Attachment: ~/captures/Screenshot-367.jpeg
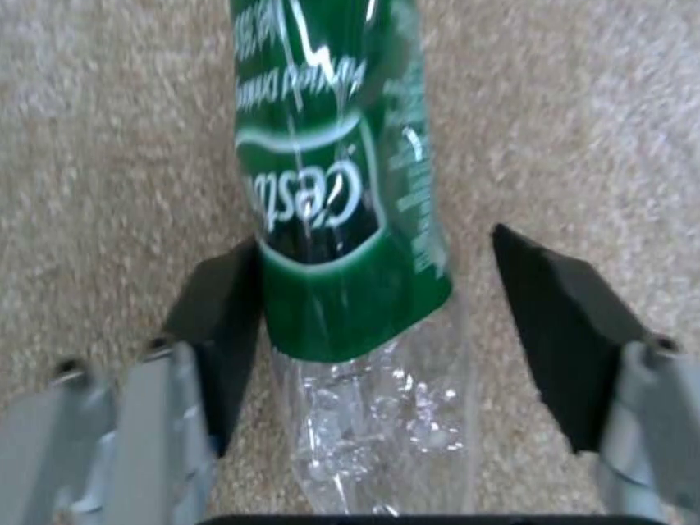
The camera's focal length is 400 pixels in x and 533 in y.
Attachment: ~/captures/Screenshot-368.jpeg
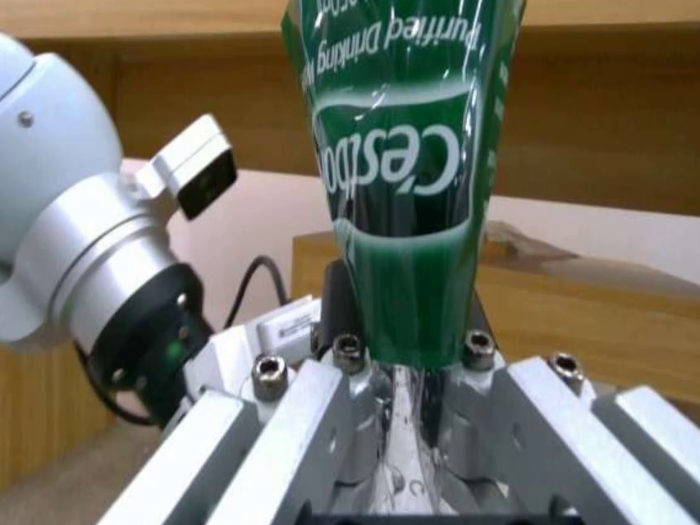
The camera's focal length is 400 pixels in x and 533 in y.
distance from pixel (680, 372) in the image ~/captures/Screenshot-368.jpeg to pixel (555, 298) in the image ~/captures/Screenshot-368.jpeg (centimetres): 14.9
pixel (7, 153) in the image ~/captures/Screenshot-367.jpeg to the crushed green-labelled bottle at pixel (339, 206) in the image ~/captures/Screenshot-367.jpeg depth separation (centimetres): 3.6
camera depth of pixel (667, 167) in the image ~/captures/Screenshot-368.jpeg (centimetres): 65.6
